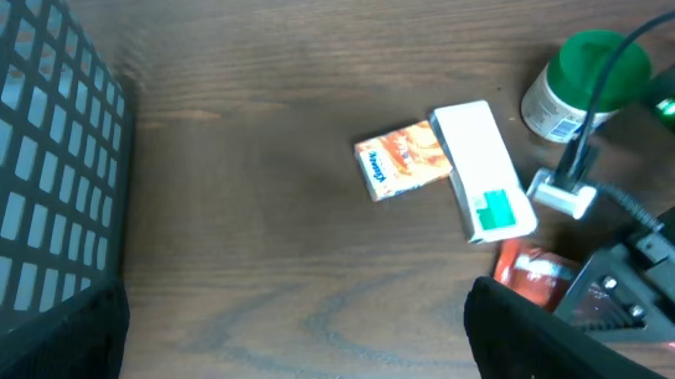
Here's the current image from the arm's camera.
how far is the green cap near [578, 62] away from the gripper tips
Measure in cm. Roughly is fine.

34 cm.

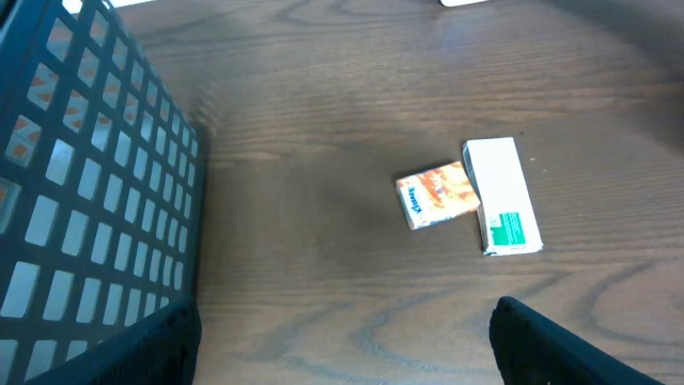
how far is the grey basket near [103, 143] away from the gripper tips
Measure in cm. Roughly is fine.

23 cm.

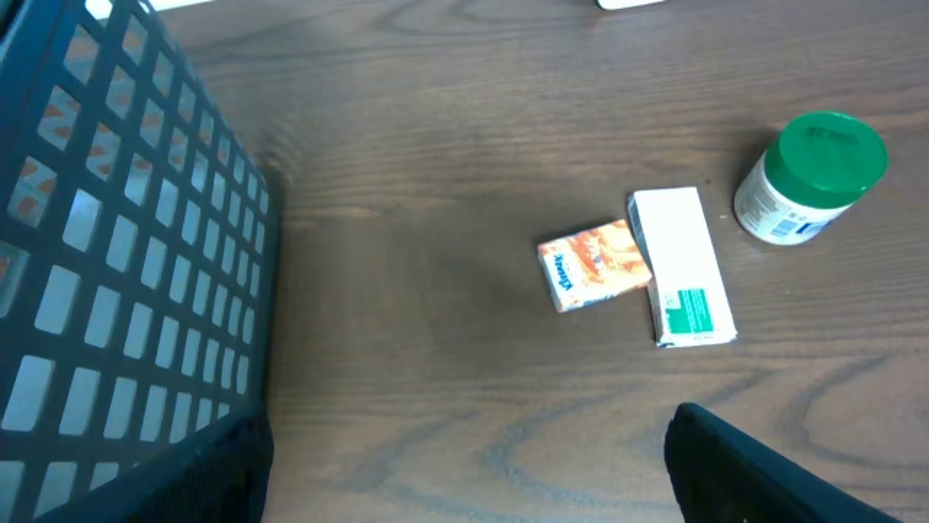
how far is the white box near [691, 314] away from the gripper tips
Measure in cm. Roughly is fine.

30 cm.

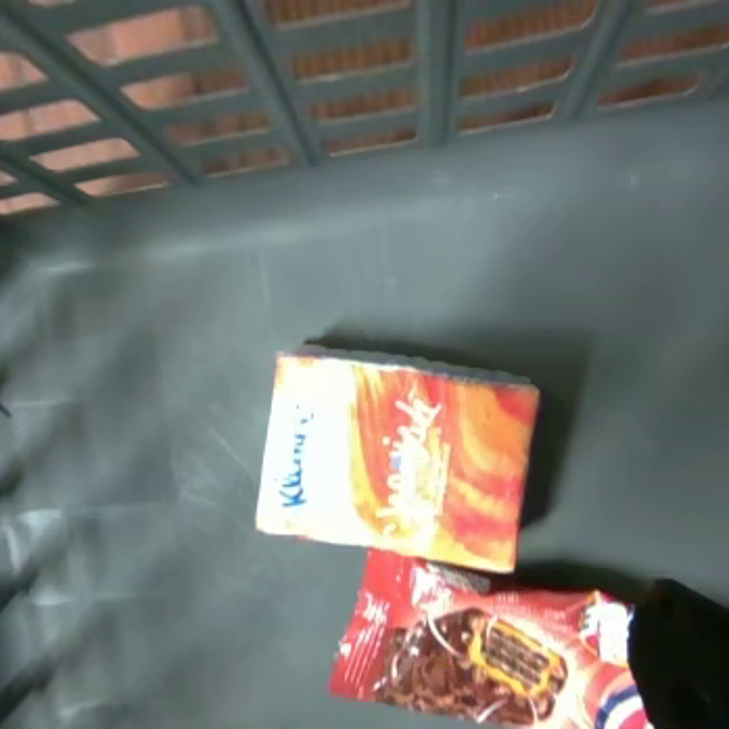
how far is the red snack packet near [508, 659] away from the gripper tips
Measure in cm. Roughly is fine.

13 cm.

